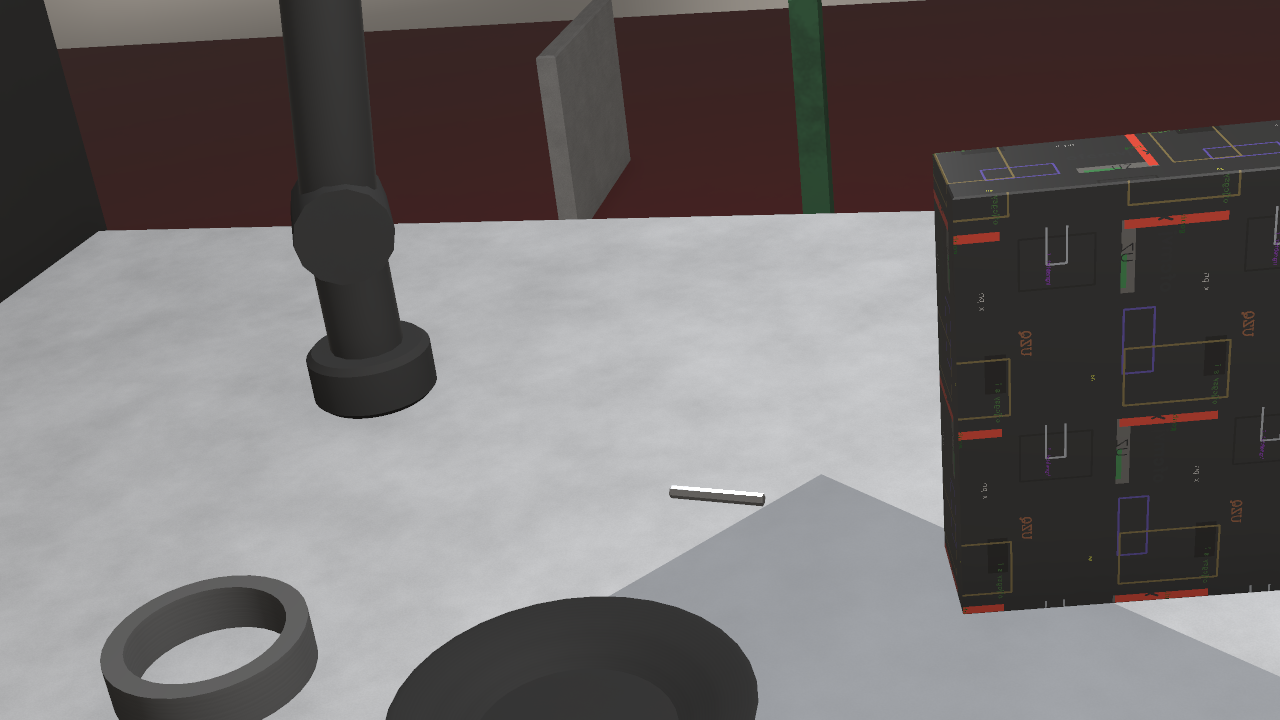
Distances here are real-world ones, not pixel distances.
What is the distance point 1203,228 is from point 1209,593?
0.589 feet

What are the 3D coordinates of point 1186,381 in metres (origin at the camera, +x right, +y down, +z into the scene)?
(0.232, 0.009, 0.667)

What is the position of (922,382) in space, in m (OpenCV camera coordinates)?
(0.168, 0.013, 0.937)

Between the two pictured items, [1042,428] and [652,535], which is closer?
[1042,428]

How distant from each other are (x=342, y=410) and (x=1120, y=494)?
0.486 meters

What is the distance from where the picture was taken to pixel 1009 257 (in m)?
0.644

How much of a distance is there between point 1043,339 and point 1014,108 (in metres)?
3.318

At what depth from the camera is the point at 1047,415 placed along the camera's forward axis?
0.676 m

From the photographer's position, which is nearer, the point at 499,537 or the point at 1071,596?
the point at 1071,596

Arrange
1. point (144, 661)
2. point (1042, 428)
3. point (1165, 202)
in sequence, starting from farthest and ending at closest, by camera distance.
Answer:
point (144, 661)
point (1042, 428)
point (1165, 202)

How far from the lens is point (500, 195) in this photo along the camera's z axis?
3682 millimetres

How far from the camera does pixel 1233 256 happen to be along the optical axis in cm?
64.2

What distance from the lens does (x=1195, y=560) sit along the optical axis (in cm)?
70.6

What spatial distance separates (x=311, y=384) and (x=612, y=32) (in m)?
2.761

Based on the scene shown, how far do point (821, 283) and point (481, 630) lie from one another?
0.449 metres

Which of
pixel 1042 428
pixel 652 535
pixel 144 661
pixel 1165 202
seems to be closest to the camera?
pixel 1165 202

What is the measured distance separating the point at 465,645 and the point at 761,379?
12.43 inches

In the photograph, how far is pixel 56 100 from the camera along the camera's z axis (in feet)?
4.251

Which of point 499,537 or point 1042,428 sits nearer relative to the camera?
point 1042,428

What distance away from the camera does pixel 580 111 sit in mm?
3380

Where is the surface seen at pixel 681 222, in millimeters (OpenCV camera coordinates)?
(32, -107, 1218)

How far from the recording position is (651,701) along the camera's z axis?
685mm

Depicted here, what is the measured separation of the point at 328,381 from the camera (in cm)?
96.7
